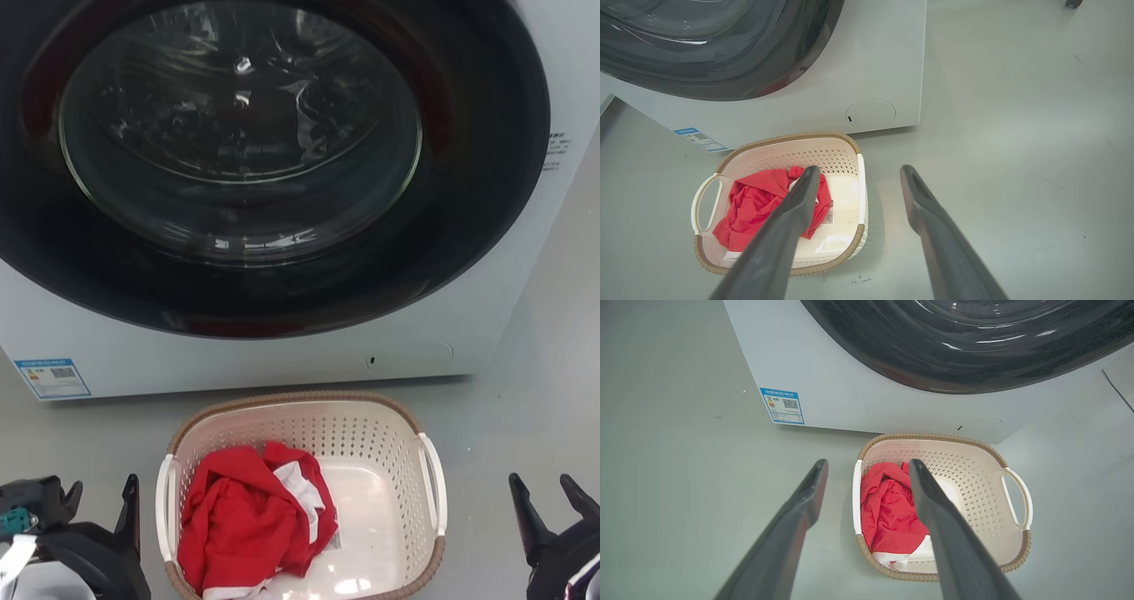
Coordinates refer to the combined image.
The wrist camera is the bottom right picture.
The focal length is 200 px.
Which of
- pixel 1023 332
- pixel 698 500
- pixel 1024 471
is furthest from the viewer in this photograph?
pixel 1024 471

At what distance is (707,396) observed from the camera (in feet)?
1.693

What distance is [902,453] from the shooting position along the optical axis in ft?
1.394

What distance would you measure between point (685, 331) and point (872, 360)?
72.6 centimetres

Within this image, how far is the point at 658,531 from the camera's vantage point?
0.361 meters

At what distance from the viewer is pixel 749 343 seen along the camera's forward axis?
30.9 centimetres

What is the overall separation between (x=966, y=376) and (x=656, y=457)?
0.639 metres

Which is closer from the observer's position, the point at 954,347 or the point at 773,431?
the point at 954,347

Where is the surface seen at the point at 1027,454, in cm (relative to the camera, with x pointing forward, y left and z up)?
(64.0, -51.2, 1.6)

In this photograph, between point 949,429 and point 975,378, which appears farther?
point 949,429

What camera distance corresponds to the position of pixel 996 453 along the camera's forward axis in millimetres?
398

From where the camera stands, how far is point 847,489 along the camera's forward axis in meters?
0.472

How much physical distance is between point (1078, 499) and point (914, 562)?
0.608 metres

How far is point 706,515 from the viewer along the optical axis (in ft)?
1.286

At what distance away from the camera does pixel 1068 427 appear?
2.479 feet

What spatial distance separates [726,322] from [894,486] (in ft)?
2.536

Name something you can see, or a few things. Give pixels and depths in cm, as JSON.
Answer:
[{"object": "basket", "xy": [933, 436], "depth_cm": 39.3}]

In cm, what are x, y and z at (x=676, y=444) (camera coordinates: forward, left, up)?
(44.7, 43.8, 3.4)
